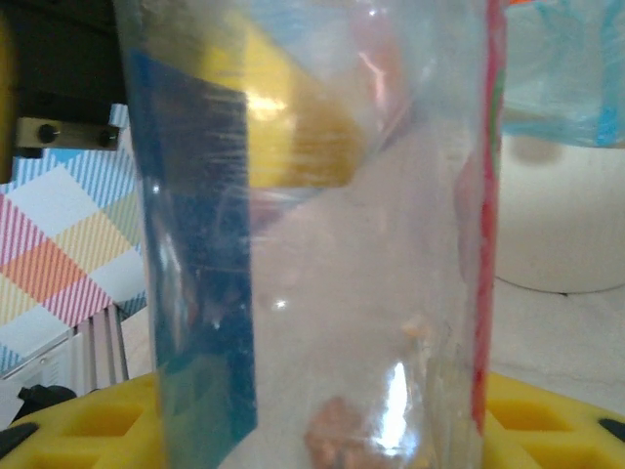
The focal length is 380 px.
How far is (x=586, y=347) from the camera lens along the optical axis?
364mm

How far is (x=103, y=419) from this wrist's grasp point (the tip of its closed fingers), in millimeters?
45

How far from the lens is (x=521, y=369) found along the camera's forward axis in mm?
369

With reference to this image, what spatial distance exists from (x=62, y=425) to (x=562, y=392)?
1.326 feet

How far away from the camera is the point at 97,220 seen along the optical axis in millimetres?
618

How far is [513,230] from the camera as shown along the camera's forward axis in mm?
382

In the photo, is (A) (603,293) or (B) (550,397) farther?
(A) (603,293)

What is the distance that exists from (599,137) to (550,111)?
1.41 inches

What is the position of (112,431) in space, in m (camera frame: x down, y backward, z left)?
(0.037, -0.072, 0.037)

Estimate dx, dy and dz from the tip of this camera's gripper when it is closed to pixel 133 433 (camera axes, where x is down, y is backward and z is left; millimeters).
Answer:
(-3, 32, 30)

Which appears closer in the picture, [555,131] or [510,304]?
[555,131]

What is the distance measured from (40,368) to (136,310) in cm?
17.1

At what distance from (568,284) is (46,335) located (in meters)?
0.786

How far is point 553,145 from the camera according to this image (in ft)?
0.953

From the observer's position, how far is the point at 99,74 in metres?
0.113

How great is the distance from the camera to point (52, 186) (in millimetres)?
565

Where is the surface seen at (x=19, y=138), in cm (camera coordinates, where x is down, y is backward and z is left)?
(-2.6, -10.3, 7.8)

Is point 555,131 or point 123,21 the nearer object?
point 123,21

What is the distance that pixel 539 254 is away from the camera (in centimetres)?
38.3

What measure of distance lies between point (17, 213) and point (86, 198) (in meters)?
0.093

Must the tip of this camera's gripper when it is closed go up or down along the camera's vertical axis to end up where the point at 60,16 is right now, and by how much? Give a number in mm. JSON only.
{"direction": "up", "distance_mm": 91}

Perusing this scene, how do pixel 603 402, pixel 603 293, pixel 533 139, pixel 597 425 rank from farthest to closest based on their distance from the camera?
pixel 603 293, pixel 603 402, pixel 533 139, pixel 597 425

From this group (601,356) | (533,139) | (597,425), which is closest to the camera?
(597,425)

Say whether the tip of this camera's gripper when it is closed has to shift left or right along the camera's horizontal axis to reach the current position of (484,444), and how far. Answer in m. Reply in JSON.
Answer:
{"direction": "right", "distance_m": 0.028}

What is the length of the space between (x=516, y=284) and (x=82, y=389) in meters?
0.607

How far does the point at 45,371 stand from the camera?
0.617m

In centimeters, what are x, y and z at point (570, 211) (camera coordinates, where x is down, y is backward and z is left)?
(-2.1, -32.6, -22.5)
